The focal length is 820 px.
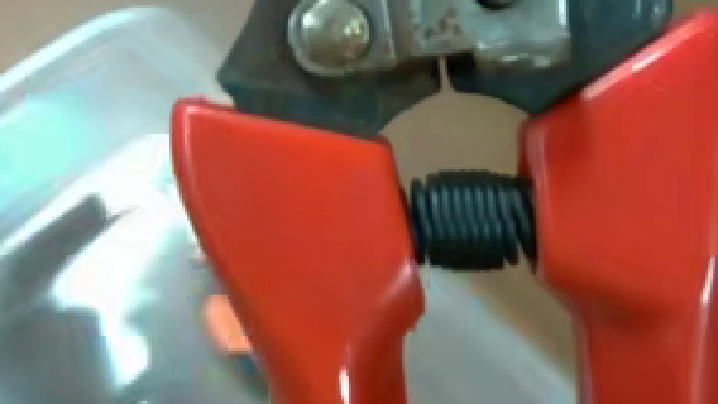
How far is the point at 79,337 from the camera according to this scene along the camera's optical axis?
44.0 cm

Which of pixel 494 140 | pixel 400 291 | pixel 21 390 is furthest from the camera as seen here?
pixel 494 140

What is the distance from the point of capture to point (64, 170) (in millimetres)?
461

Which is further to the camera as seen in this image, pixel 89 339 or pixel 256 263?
pixel 89 339

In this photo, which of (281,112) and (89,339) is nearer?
(281,112)

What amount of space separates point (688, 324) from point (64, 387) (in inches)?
15.99

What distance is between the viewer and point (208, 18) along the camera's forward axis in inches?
21.57

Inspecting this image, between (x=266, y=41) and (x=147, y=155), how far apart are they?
1.406ft

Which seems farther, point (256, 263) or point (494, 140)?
point (494, 140)

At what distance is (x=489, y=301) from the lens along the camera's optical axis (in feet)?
1.534

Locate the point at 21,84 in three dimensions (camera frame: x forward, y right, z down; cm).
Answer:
(39.3, -16.3, -5.6)

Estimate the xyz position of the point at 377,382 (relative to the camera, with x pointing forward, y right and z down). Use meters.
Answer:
(0.076, 0.002, 0.017)

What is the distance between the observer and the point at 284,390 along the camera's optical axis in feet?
0.253

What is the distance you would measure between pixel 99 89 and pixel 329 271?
384mm

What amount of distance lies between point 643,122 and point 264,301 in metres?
0.039

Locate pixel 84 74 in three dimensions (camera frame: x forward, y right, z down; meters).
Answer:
(0.415, -0.140, -0.065)

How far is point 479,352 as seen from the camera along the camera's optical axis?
45.3 cm

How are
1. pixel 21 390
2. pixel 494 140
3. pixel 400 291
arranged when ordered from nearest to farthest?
pixel 400 291 < pixel 21 390 < pixel 494 140

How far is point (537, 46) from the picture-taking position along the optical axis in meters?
0.077

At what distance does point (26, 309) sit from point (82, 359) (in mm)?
44

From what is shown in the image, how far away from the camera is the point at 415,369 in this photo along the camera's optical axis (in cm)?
44.6

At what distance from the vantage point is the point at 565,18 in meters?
0.077
